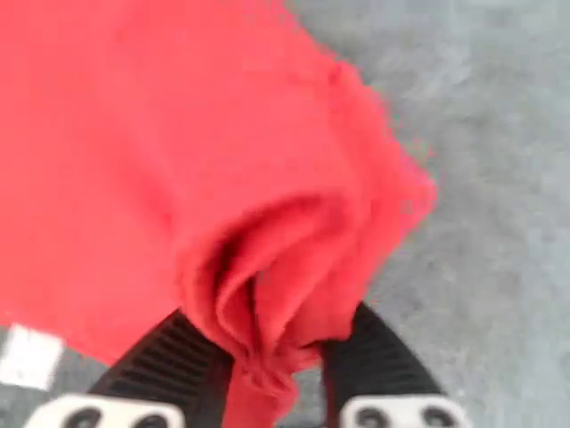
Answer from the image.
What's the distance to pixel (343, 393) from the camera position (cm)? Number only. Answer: 8.3
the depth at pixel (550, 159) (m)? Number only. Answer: 0.181
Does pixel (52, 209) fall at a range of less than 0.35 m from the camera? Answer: Yes.
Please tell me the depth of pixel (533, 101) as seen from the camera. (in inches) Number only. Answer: 6.6
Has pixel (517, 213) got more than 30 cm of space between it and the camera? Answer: No.
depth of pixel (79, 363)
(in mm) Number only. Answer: 181
